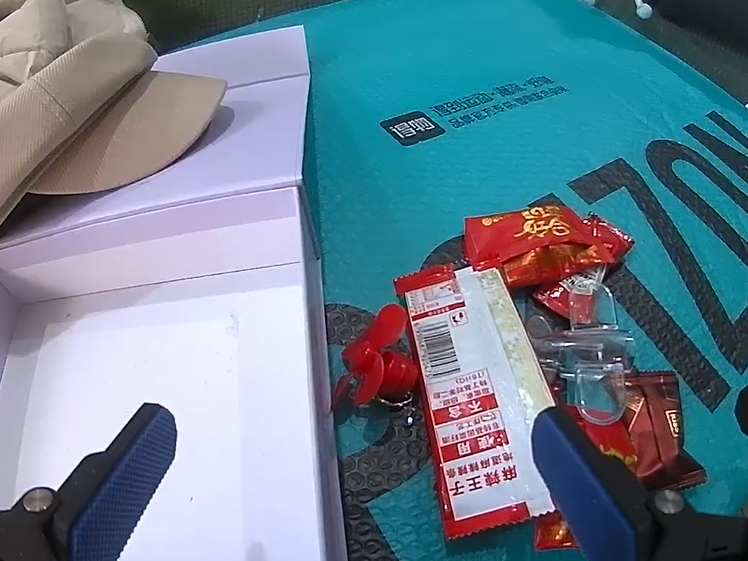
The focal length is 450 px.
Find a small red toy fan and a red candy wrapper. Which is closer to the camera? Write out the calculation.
Small red toy fan: pixel (379, 372), depth ≈ 18.3 cm
Red candy wrapper: pixel (551, 532), depth ≈ 14.7 cm
Depths: 14.7 < 18.3
Answer: red candy wrapper
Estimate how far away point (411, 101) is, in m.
0.346
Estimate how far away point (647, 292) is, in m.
0.225
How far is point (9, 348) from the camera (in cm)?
22.7
